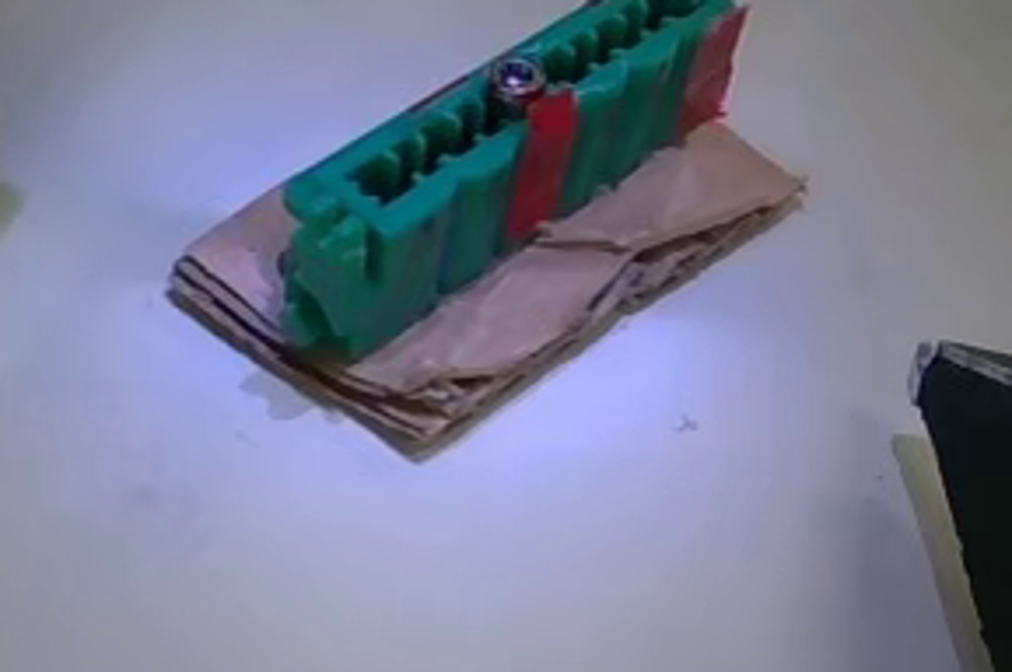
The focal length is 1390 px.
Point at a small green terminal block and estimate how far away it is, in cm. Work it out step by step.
Pixel: (442, 187)
Edges: (455, 81), (541, 218)
Size in pixels = √((541 - 455)² + (218 - 81)²) = 162 px
Physical size ≈ 1.3 cm
Distance = focal length · physical size / size in pixels = 1390 · 1.3 / 162 = 11.2 cm
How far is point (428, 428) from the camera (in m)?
0.11
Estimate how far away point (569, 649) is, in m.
0.10
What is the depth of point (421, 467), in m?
0.11
